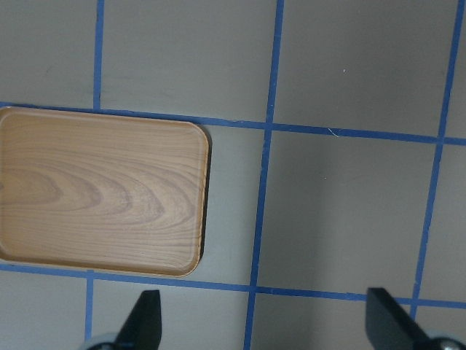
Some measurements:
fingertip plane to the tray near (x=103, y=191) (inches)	13
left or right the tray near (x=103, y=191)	left
